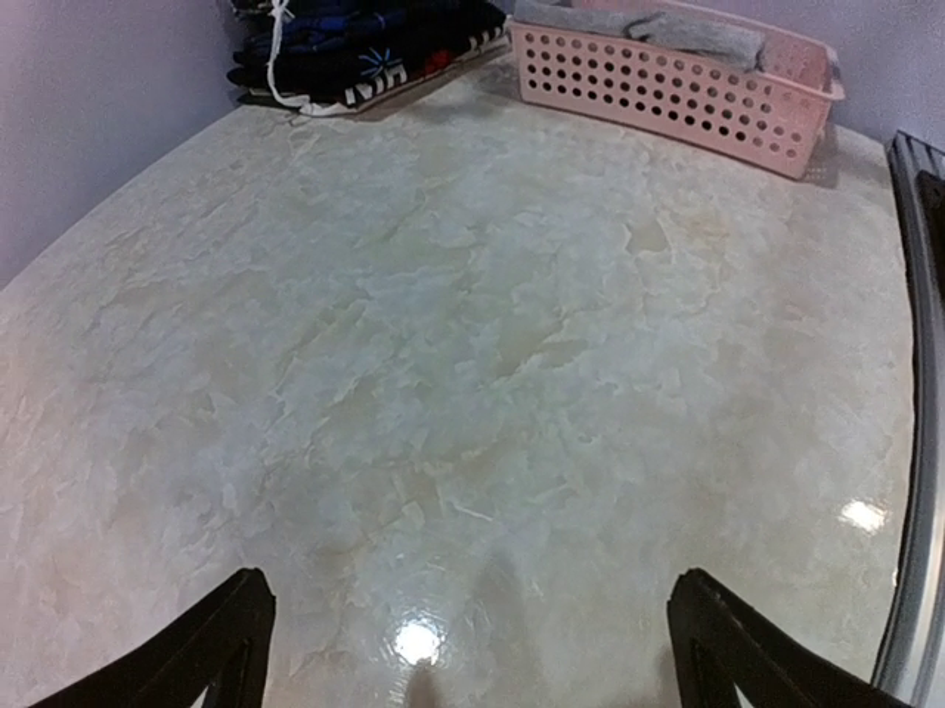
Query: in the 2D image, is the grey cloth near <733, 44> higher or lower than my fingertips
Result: The grey cloth near <733, 44> is higher in the 2D image.
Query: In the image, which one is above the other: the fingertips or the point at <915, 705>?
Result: The fingertips appear above the point at <915, 705> in the image.
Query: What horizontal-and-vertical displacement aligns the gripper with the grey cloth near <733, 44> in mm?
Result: Go 186 millimeters right and 164 millimeters up.
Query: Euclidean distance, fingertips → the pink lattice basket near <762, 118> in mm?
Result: The fingertips are 395 millimeters from the pink lattice basket.
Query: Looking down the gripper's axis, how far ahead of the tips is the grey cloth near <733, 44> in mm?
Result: 282 millimeters.
